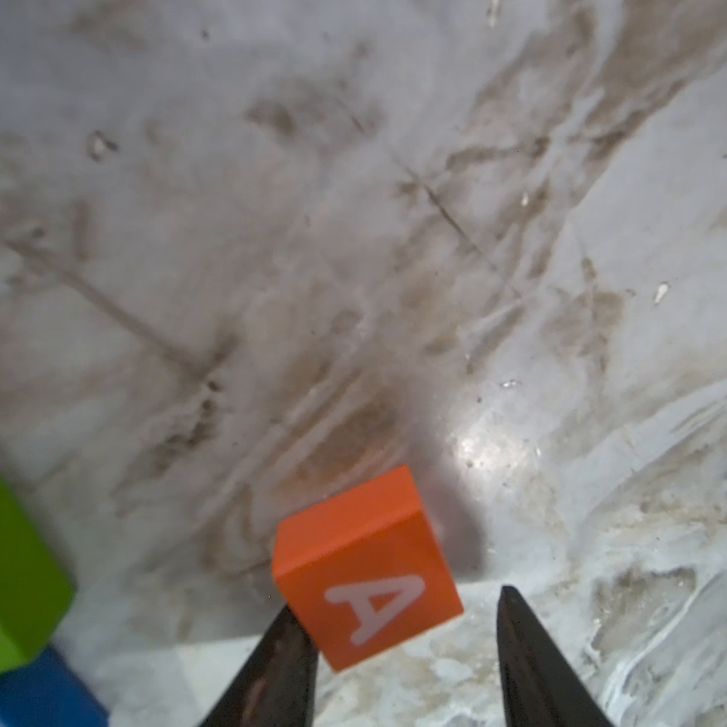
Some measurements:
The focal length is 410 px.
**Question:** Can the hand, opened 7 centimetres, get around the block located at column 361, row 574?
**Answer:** Yes.

